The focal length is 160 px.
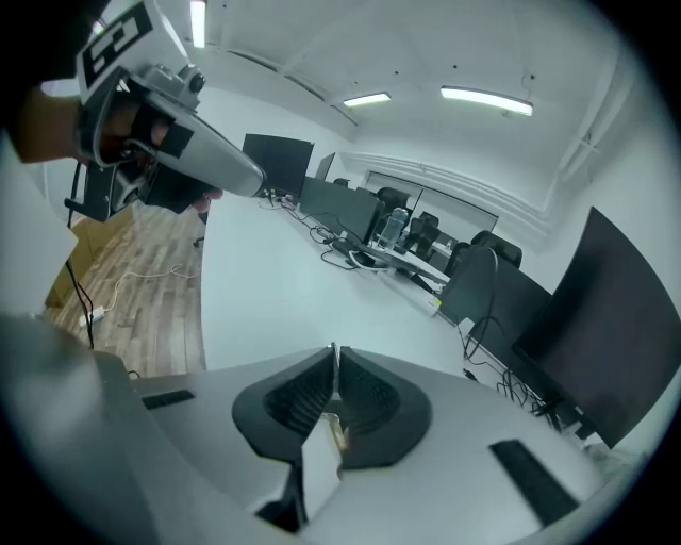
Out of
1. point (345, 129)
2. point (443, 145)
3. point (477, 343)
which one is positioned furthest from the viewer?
point (345, 129)

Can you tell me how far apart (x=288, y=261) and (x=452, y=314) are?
0.541 metres

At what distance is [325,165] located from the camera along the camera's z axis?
1.083 m

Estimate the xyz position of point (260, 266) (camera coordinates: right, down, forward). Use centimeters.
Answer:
(-21.9, -0.9, 40.1)

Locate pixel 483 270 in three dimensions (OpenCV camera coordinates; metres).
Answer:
(0.401, 0.003, 0.366)

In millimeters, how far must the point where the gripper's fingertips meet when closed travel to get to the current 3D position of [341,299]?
291

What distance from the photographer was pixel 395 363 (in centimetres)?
7.5

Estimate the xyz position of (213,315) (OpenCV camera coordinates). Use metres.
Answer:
(-0.225, 0.080, 0.231)

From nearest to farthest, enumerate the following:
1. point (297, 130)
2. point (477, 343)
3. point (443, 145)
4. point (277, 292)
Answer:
point (277, 292) → point (477, 343) → point (443, 145) → point (297, 130)

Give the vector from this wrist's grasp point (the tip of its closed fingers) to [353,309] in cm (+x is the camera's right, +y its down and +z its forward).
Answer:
(3.6, 4.3, 27.5)

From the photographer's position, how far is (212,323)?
0.715ft

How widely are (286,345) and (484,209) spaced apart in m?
3.927

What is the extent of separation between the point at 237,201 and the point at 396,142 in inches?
160.68

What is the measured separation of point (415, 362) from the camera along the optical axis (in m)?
0.289

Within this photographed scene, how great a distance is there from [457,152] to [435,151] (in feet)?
1.490

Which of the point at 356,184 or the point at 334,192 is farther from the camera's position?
the point at 356,184

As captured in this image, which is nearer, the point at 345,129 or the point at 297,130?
the point at 297,130

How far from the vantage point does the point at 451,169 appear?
229.0 centimetres

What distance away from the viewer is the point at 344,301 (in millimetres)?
394

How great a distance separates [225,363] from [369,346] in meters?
0.250

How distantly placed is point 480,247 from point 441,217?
3.534m

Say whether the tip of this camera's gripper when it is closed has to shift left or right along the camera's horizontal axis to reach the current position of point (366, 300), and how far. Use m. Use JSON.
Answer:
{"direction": "right", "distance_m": 0.074}

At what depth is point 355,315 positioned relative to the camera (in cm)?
36.4

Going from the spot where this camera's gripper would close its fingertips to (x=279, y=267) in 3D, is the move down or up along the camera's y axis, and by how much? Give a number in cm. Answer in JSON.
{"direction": "up", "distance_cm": 5.9}

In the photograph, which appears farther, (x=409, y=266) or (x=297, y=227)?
(x=297, y=227)

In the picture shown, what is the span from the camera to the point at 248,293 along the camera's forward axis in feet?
1.010

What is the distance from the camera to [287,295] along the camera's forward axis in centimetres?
34.6
